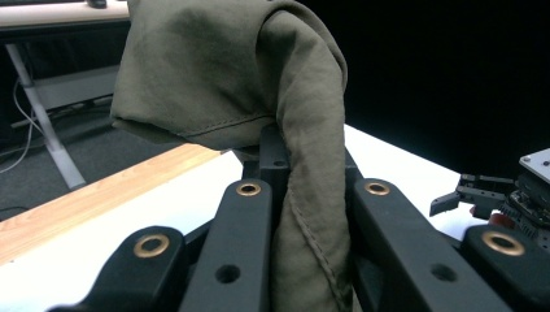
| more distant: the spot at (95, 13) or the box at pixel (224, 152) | not in the image |
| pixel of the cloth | (260, 83) |
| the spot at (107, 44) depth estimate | 62 in |
